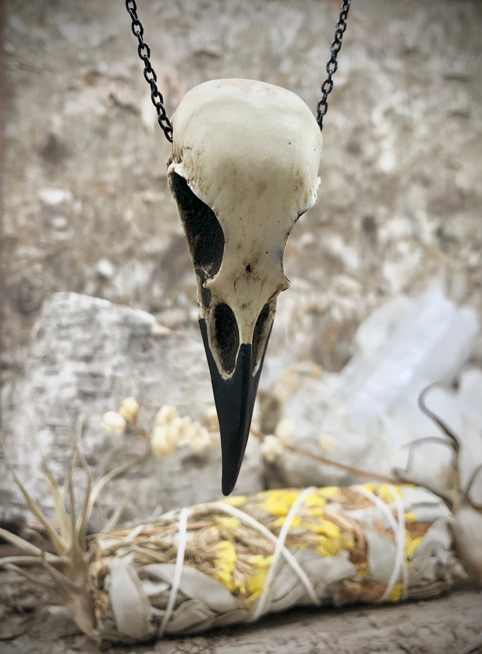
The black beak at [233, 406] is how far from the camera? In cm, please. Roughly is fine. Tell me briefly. Around 11 centimeters.
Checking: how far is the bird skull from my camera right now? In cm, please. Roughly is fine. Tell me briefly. About 10 centimeters from the camera.
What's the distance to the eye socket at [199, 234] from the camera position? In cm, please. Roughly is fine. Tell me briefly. About 12 centimeters from the camera.
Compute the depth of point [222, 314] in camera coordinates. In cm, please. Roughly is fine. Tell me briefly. Depth: 12 centimeters.
